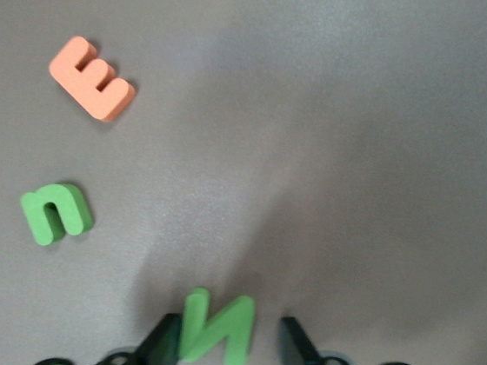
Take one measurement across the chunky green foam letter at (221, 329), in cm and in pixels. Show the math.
Physical size ~ 3.0 cm
Endpoints: (182, 322), (251, 335)
Apparent size = sqrt((251 - 182)**2 + (335 - 322)**2) = 70 px
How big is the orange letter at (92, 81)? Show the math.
Physical size ~ 3.3 cm
Endpoints: (61, 50), (121, 110)
Apparent size = sqrt((121 - 61)**2 + (110 - 50)**2) = 85 px
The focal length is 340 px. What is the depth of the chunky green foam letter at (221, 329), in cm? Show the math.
Depth = focal length * physical size / apparent size = 340 * 3.0 / 70 = 14.6 cm
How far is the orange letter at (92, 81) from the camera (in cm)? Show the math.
Depth = focal length * physical size / apparent size = 340 * 3.3 / 85 = 13.2 cm
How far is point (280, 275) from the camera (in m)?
0.149
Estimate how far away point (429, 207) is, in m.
0.144
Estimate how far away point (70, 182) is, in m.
0.149
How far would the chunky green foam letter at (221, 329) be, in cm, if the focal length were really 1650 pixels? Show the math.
Depth = focal length * physical size / apparent size = 1650 * 3.0 / 70 = 70.7 cm
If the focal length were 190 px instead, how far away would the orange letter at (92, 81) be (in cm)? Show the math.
Depth = focal length * physical size / apparent size = 190 * 3.3 / 85 = 7.4 cm
